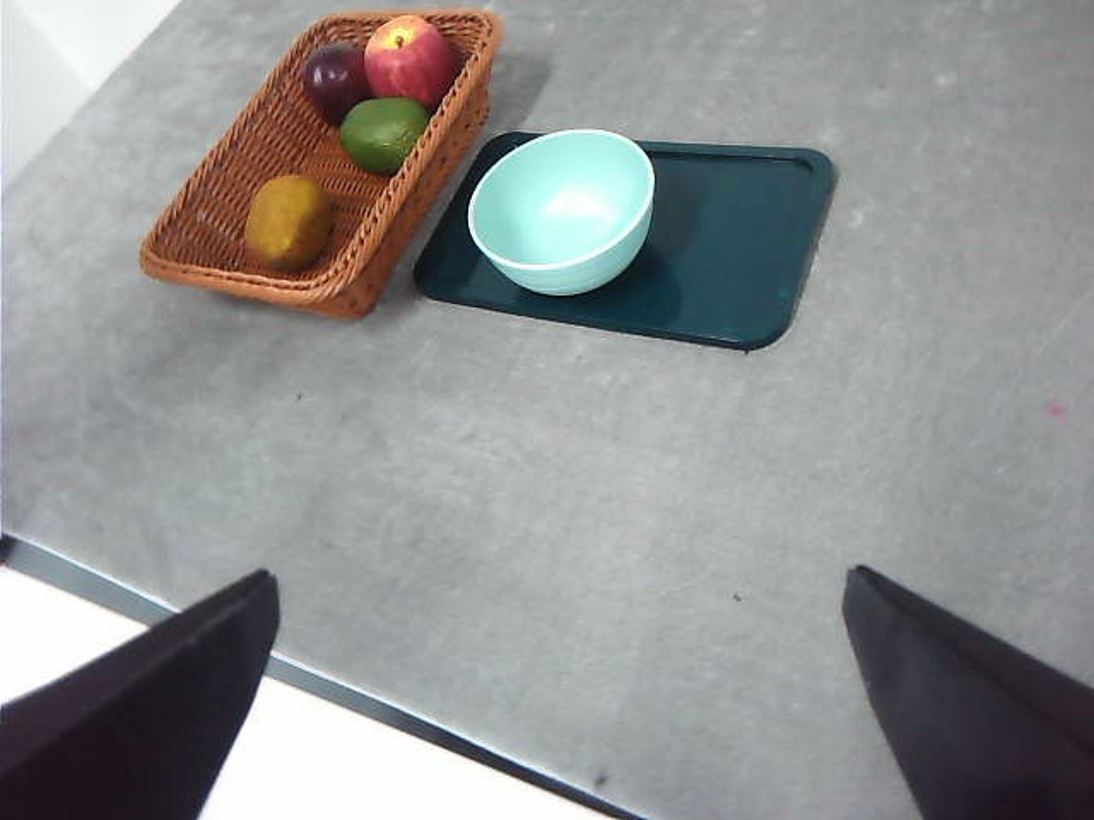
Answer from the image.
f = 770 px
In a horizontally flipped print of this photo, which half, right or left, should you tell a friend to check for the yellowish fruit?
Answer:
right
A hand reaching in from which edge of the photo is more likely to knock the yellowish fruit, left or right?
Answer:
left
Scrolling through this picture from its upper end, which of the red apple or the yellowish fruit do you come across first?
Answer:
the red apple
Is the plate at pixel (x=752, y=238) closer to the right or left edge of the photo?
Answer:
right
